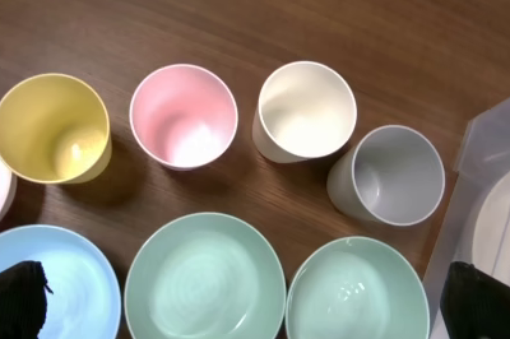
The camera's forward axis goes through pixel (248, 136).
Operator: Give the yellow cup's coordinates in the camera frame, in cm, with axes x forward, y left, z up.
Robot: [33.9, 16.1, 1.2]
